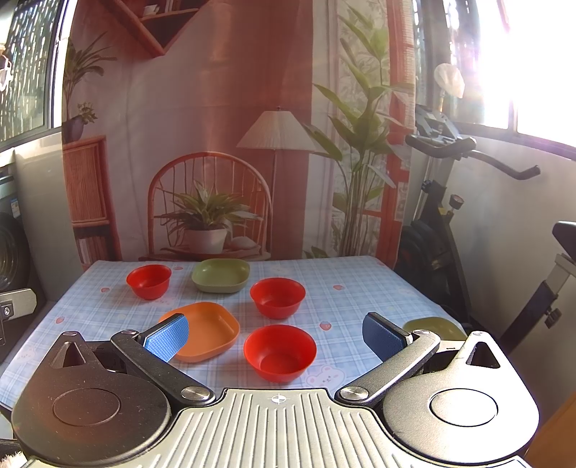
camera to the point at 377,224 distance pls
Use cm. No need to be exact. Answer in a sentence.

I'd say 95 cm.

what depth is the point at 105,238 at
Use cm. No need to be exact. Answer in a sentence.

It's 84 cm away.

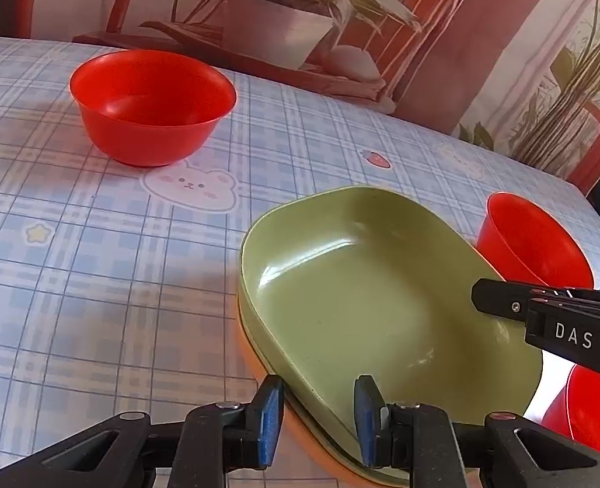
camera to the point at 449,45 distance pls
Use cm. No need to be exact. Answer in a sentence.

I'd say 53 cm.

what depth is the point at 471,242 at
Use cm. No need to be exact. Answer in a sentence.

It's 35 cm away.

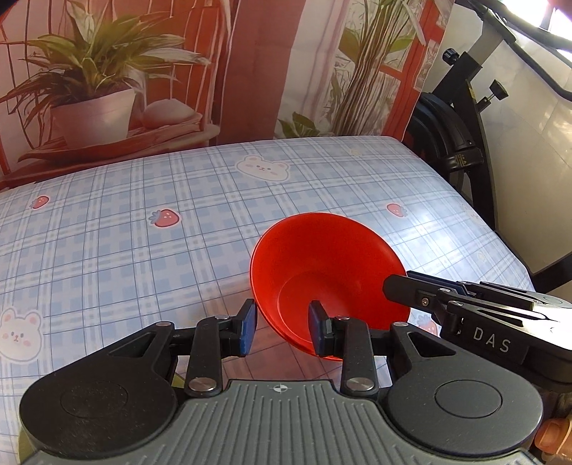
camera to the point at 100,216 distance pls
Use cm. No need to be exact. Answer in a sentence.

I'd say 22 cm.

what depth is the point at 504,231 at
Use cm. No need to be exact. Answer in a sentence.

It's 66 cm away.

